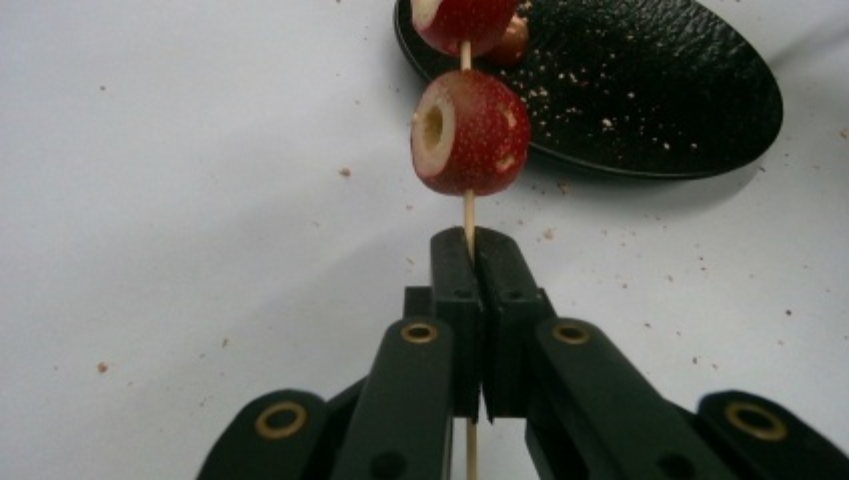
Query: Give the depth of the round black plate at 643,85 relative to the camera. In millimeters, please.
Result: It's roughly 239mm from the lens.
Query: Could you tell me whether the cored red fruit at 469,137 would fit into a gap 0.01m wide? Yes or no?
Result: no
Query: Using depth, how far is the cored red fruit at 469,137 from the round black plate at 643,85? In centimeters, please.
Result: ~20cm
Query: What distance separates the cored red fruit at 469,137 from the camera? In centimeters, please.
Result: The camera is 9cm from the cored red fruit at 469,137.
